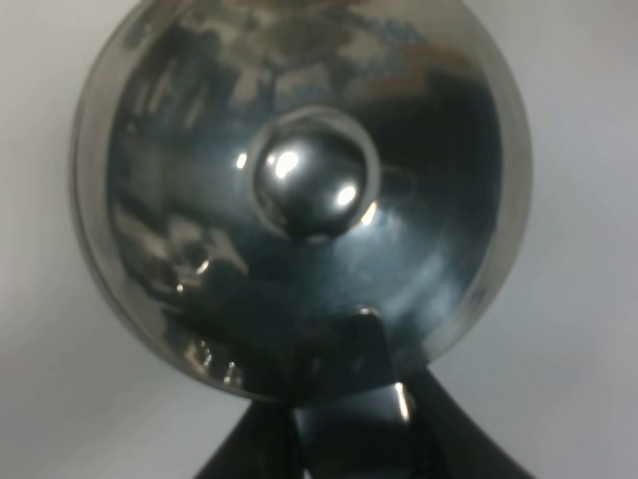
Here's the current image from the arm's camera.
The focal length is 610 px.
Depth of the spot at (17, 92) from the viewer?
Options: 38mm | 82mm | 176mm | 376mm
176mm
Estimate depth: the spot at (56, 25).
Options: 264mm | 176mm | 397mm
176mm
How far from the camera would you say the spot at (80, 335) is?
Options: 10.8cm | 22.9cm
22.9cm
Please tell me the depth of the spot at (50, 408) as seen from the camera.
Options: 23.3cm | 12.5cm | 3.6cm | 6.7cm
23.3cm
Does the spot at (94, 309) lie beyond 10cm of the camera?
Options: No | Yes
Yes
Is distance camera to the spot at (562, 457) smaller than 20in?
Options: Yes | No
Yes
